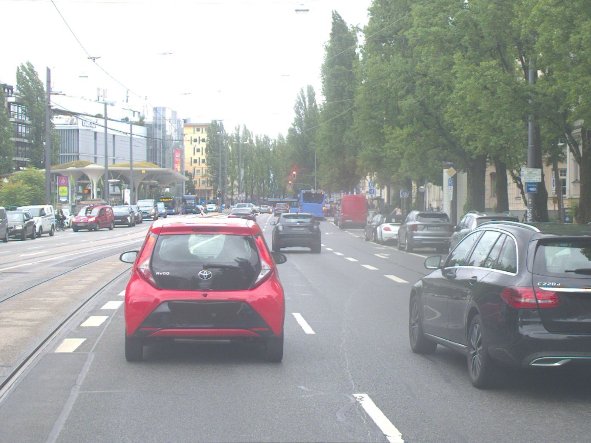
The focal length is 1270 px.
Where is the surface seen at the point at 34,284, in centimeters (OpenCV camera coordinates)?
(-533, 129, 2585)

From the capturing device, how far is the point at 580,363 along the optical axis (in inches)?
384

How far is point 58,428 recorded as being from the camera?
897cm

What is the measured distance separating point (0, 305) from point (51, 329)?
427 centimetres

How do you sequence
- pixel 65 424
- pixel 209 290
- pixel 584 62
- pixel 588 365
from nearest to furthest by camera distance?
pixel 65 424 → pixel 588 365 → pixel 209 290 → pixel 584 62

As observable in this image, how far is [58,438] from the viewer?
8549 mm

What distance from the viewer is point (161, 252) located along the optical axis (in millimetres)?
12136

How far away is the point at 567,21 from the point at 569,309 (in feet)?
93.7

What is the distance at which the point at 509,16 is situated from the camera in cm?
4700

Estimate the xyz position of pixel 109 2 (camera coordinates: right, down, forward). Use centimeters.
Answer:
(-751, -882, 5117)

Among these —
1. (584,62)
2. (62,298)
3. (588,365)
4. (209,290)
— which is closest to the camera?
(588,365)

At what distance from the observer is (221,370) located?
12220 mm

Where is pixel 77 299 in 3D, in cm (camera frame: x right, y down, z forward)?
(-370, 131, 2143)

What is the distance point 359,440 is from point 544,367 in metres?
1.87

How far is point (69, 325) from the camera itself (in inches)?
664

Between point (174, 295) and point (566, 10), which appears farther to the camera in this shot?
point (566, 10)

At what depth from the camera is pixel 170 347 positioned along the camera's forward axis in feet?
40.7

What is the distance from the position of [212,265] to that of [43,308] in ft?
26.4

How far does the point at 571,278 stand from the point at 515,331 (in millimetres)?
669

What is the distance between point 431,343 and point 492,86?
3473cm

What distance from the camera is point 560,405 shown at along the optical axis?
9826mm

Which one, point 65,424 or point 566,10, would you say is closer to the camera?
point 65,424

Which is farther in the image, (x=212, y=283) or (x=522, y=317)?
(x=212, y=283)
